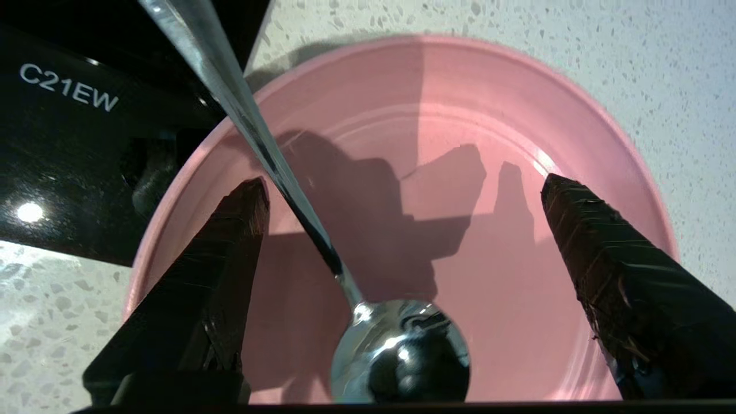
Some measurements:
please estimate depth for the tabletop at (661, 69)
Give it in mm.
224
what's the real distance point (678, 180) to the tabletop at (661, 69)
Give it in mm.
75
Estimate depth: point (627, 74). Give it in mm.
211
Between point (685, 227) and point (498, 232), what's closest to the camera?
point (498, 232)
